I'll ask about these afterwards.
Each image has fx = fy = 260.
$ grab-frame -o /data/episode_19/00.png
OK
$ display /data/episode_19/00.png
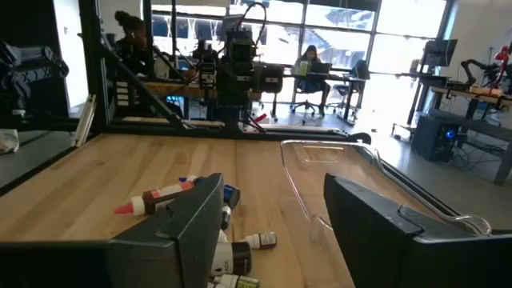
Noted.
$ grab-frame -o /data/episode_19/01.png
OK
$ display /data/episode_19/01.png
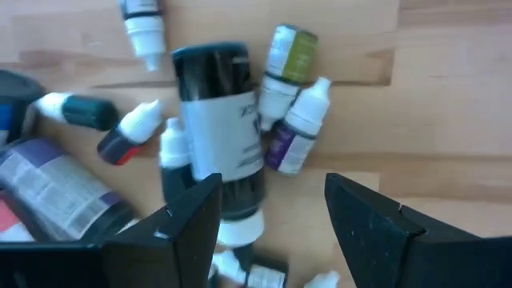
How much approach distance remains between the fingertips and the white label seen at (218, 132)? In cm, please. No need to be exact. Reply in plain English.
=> The forward offset of the white label seen at (218, 132) from the gripper's fingertips along the gripper's axis is 1 cm.
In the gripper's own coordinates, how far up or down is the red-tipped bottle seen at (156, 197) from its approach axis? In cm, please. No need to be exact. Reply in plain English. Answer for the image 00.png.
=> In the wrist view, the vertical jog that puts the tool tip in line with the red-tipped bottle seen at (156, 197) is 15 cm down.
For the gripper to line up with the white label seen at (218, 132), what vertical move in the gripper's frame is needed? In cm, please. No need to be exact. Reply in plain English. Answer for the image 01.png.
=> The gripper-frame vertical offset from the gripper line to the white label seen at (218, 132) comes out to 2 cm up.
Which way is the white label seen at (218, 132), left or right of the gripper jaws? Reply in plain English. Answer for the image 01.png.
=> Relative to my fingers, the white label seen at (218, 132) is on my left.
